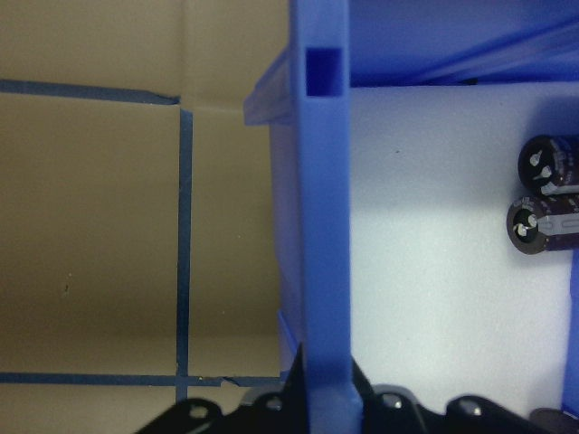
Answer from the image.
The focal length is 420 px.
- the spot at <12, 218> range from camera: 13.2 in
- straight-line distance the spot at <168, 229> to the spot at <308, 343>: 10.4 in
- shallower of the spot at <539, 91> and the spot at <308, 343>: The spot at <308, 343>
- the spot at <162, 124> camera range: 13.1 in
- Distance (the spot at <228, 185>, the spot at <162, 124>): 2.8 in
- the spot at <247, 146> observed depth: 13.4 in
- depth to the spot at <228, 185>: 13.5 in
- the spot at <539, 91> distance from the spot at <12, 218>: 16.6 in
